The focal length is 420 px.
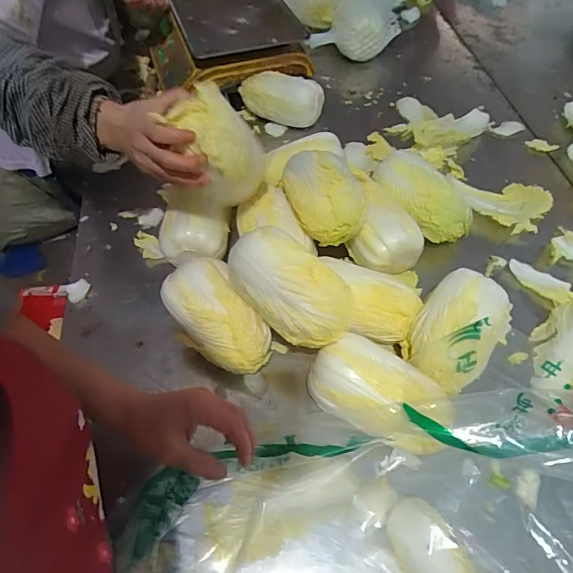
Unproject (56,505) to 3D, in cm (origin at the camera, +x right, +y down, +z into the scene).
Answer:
(-14.5, 13.8, 26.3)

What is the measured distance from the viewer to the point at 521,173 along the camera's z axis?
797mm

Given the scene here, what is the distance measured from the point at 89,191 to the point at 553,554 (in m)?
0.902

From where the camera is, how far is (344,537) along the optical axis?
467mm

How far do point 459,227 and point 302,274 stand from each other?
1.061 ft

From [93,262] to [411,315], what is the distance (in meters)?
0.523

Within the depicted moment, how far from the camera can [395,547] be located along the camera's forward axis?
1.492 ft

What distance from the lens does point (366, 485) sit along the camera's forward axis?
19.75 inches

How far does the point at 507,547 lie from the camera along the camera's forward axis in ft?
1.534

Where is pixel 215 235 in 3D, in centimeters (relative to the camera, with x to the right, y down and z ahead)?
(-10.7, -7.6, 63.1)

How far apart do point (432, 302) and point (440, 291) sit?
0.078 ft

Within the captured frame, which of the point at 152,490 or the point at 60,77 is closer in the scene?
the point at 152,490

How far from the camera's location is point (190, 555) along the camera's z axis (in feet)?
1.510

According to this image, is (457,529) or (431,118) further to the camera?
(431,118)

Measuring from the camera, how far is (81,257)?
71.6 centimetres

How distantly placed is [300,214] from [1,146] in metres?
0.687

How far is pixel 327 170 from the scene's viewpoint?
23.62 inches

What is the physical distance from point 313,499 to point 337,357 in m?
0.167

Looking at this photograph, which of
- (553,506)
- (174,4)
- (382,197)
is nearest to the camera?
(553,506)

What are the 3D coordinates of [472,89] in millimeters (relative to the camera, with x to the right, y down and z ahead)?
(442, -468, 991)

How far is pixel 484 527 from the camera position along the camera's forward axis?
0.478 m

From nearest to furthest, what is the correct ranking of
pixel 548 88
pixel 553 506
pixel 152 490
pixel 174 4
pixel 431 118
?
pixel 152 490, pixel 553 506, pixel 431 118, pixel 548 88, pixel 174 4

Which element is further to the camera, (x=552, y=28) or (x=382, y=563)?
(x=552, y=28)
